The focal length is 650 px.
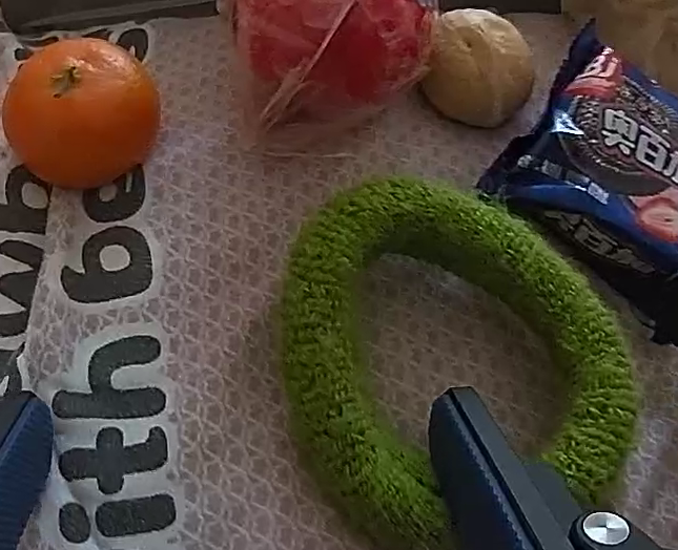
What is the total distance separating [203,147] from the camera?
0.157 meters

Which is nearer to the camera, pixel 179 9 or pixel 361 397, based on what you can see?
pixel 361 397

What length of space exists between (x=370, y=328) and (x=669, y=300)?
68mm

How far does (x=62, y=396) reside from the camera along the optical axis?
0.396ft

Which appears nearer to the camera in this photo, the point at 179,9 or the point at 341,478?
the point at 341,478

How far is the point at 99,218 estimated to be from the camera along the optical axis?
0.145m

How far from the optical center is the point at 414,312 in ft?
0.458

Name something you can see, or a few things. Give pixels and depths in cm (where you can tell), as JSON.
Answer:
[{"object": "walnut", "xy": [479, 67], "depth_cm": 15.9}, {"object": "blue cookie pack", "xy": [624, 161], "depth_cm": 14.6}, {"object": "green knitted ring", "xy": [454, 383]}]

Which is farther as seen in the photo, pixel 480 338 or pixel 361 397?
pixel 480 338

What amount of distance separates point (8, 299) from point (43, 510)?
0.048 meters

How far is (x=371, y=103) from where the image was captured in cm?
14.3

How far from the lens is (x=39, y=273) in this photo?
0.135 m

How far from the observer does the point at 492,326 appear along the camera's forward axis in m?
0.141

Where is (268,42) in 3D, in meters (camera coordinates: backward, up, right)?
(-0.130, 0.049, -0.014)

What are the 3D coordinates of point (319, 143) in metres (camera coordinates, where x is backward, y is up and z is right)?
(-0.158, 0.032, -0.005)

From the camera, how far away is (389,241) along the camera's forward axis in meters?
0.134

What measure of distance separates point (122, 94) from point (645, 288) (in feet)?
0.431

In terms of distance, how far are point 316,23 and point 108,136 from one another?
0.172 ft
